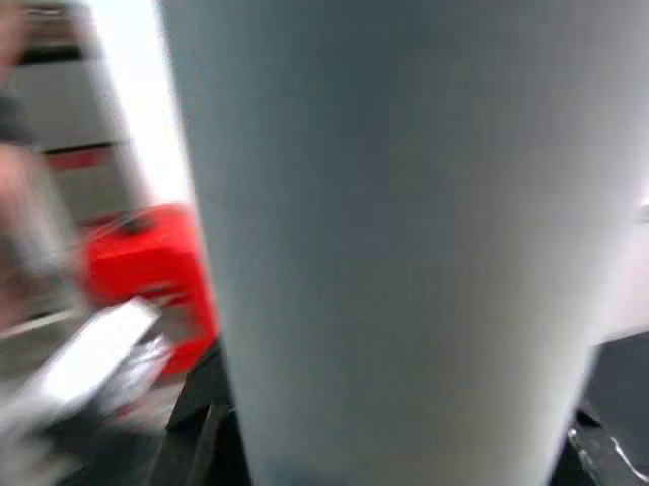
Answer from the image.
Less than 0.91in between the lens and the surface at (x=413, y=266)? no
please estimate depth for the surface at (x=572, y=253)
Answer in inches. 1.9in
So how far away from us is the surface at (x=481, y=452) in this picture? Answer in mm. 60mm
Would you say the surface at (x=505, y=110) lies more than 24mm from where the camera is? yes
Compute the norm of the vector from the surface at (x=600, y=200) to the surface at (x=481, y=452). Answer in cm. 3.9cm
